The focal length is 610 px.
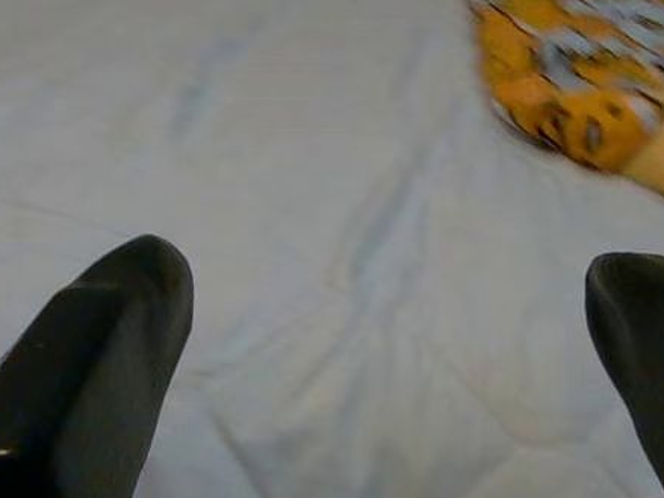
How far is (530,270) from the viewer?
0.329 metres

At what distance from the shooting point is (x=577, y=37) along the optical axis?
614 mm

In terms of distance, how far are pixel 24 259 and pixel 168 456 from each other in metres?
0.129

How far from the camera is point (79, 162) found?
37.5cm

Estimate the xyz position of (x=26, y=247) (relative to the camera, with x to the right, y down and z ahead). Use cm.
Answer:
(-15.6, -0.1, 31.4)

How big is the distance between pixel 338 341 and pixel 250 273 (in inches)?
2.35

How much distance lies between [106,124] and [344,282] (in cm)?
21.6

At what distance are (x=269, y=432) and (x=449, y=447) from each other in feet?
0.256

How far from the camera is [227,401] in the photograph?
26.8cm

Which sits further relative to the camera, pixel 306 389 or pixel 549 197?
pixel 549 197

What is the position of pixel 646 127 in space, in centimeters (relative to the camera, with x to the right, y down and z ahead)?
(22.3, -8.5, 41.9)

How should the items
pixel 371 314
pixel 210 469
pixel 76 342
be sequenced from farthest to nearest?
pixel 371 314 → pixel 210 469 → pixel 76 342

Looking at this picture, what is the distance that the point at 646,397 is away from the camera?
0.087 metres

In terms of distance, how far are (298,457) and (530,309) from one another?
137 mm

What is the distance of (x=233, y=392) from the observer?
0.270 metres

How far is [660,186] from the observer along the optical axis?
39.5cm

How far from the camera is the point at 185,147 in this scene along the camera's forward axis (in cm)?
40.2

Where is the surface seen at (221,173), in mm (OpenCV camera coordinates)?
(-69, -48, 381)

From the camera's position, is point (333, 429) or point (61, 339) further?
point (333, 429)

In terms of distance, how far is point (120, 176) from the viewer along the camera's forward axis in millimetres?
368

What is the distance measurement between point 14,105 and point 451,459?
0.368 metres

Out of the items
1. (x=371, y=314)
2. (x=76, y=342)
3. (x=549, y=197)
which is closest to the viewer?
(x=76, y=342)

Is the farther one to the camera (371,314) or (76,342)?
(371,314)
